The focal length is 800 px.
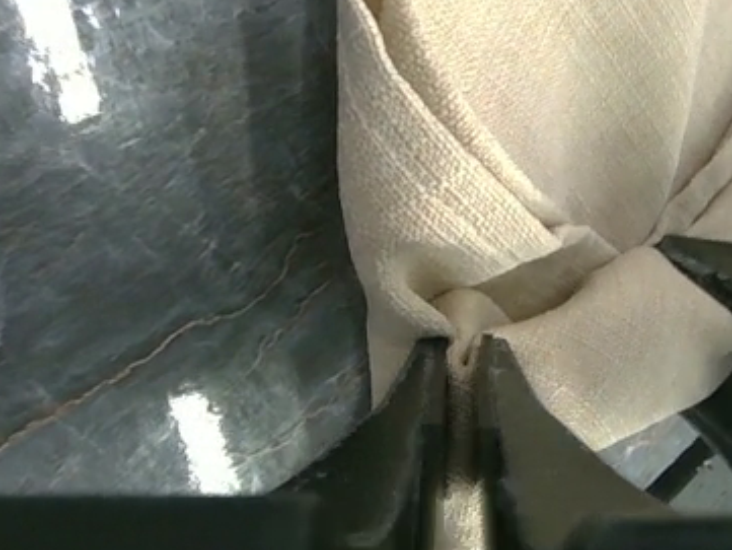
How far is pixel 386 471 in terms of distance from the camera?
0.282 feet

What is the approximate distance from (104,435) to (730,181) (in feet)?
0.567

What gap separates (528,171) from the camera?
0.167 meters

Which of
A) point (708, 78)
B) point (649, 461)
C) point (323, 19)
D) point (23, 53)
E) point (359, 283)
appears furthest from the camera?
point (649, 461)

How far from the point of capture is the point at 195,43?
0.112 metres

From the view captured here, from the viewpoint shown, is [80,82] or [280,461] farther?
[280,461]

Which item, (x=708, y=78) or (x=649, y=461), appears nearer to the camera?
(x=708, y=78)

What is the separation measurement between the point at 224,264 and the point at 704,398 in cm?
12.1

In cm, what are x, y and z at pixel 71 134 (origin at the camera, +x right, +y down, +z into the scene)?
(-3.7, -1.8, 10.7)

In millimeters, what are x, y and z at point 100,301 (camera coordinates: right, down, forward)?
(-37, 4, 119)

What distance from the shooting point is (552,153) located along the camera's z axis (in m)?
0.171

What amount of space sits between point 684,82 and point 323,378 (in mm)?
114

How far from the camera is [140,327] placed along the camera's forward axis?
124 mm

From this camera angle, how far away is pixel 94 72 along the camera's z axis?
0.106m

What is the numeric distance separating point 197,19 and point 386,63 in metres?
0.029

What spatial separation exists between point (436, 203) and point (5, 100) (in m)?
0.064

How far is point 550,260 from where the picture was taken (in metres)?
0.167

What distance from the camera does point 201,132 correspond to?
11.8 centimetres

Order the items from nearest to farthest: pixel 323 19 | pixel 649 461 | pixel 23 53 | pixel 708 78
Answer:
pixel 23 53, pixel 323 19, pixel 708 78, pixel 649 461

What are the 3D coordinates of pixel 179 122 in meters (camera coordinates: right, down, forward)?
(-0.026, -0.021, 0.115)

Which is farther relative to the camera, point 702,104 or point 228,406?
point 702,104

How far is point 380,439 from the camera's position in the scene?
0.317 ft

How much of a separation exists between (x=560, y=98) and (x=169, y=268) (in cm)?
9.0
